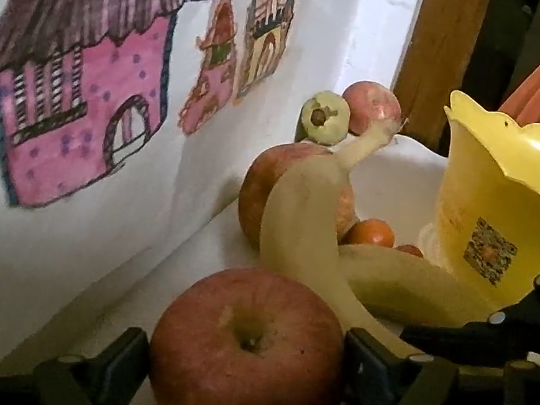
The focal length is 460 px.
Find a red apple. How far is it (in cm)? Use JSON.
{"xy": [246, 349], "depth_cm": 13.6}
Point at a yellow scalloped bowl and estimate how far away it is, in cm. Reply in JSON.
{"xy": [526, 208], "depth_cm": 20.3}
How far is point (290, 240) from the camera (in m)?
0.195
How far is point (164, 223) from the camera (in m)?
0.197
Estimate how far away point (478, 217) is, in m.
0.238
